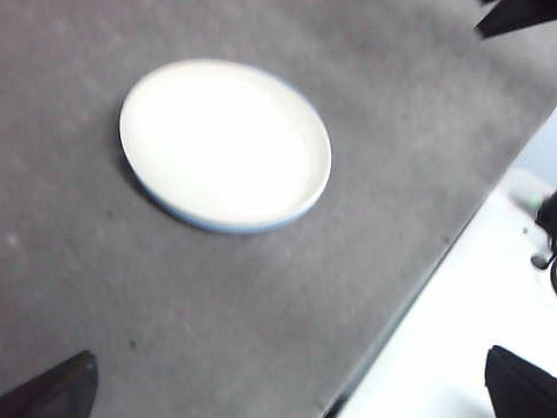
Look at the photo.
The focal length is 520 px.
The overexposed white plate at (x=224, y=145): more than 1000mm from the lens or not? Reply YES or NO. NO
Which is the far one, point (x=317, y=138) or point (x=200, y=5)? point (x=200, y=5)
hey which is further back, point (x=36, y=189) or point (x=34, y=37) point (x=34, y=37)
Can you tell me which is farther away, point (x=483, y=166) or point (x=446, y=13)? point (x=446, y=13)
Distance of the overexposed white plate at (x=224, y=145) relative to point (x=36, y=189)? 176mm
